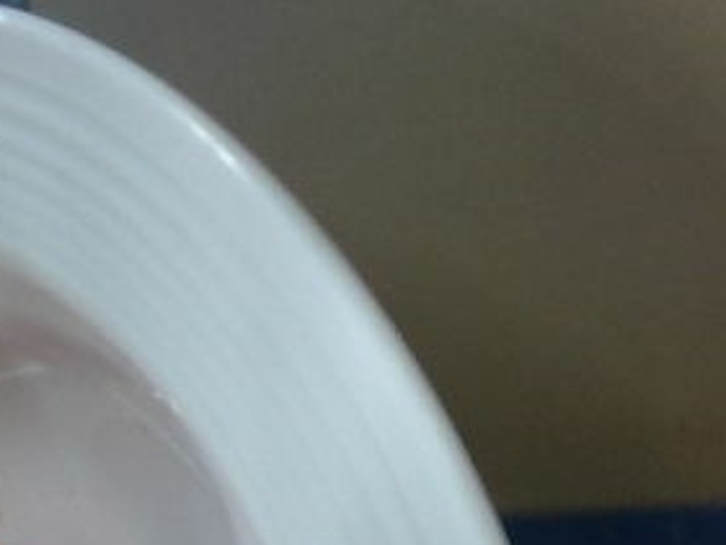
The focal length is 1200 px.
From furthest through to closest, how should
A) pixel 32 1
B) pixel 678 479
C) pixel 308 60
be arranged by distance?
pixel 32 1 → pixel 308 60 → pixel 678 479

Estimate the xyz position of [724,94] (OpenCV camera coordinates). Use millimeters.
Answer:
(44, -21, 153)

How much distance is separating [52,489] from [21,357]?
0.02m

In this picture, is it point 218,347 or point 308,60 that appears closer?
point 218,347

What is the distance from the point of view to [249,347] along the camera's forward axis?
122mm

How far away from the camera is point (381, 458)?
11.4 cm

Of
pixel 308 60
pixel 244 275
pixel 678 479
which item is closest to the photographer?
pixel 244 275

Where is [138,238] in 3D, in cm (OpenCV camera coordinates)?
(-2.5, -0.4, 13.2)

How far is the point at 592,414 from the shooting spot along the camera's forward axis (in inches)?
6.34

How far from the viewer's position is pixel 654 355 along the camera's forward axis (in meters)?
0.16

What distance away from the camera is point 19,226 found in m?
0.15

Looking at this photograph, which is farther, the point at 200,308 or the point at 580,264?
the point at 580,264

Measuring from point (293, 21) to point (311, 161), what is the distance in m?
0.02

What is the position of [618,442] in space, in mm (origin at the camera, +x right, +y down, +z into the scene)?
(34, 23, 159)

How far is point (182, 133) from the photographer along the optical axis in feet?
0.44

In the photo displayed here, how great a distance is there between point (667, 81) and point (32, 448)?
10.5 centimetres

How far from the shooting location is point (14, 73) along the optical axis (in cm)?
17.6

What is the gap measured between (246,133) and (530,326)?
0.05 meters

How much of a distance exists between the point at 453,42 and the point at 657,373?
2.06 inches

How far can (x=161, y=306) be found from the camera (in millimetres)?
129

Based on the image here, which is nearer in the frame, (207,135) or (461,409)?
(207,135)

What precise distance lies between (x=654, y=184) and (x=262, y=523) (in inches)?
2.65

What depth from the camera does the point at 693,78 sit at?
154mm
